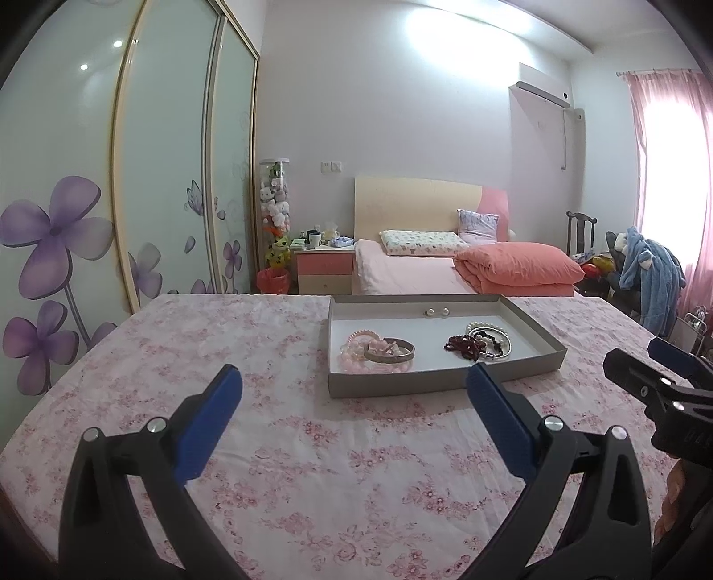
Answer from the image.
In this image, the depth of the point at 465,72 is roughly 1.83 metres.
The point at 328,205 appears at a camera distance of 2.25 metres.
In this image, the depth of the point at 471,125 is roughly 2.03 metres.
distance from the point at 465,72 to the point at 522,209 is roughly 1.49 metres
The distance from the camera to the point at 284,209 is 2.07 metres.
